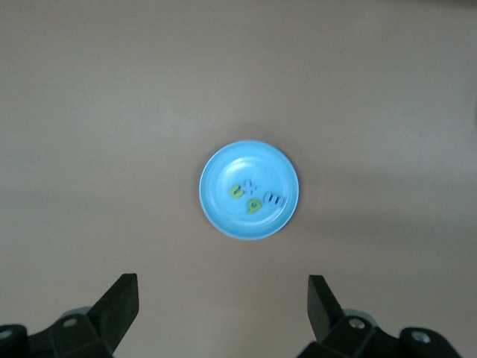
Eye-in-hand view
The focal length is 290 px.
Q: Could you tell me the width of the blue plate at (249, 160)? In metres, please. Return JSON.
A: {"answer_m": 0.203}
